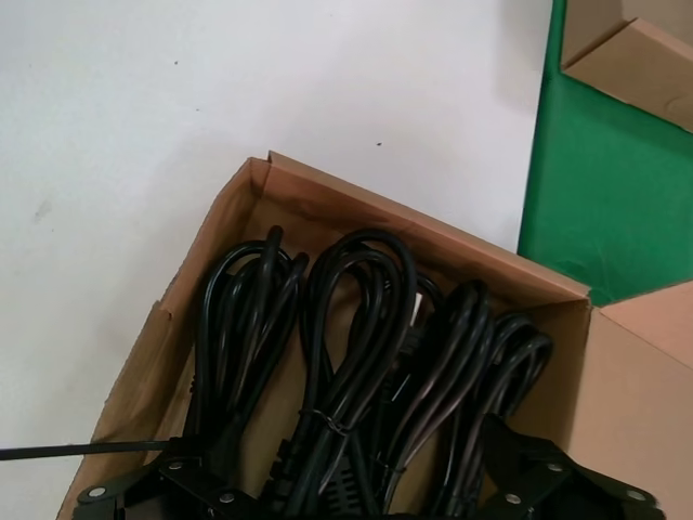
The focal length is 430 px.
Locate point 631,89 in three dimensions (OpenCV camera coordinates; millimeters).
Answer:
(205, -125, 304)

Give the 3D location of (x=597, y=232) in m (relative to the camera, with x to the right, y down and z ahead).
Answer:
(0.175, -0.021, 0.296)

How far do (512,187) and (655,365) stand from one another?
139 millimetres

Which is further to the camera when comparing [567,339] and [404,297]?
[567,339]

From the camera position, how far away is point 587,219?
0.295m

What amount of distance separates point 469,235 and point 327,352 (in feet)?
0.304

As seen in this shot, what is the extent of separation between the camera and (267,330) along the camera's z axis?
20.0 centimetres

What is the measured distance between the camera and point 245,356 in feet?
0.630

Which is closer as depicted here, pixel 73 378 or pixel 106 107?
pixel 73 378

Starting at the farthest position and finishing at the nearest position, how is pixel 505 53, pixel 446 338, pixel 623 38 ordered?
1. pixel 505 53
2. pixel 623 38
3. pixel 446 338

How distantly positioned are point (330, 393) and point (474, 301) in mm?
89

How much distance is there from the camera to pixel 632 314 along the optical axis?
0.236 meters

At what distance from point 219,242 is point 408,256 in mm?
90

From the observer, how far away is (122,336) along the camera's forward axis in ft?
0.691

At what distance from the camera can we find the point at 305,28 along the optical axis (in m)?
0.260

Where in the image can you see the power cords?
[357,379]

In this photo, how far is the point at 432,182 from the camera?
0.271 meters

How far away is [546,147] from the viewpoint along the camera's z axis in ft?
0.967
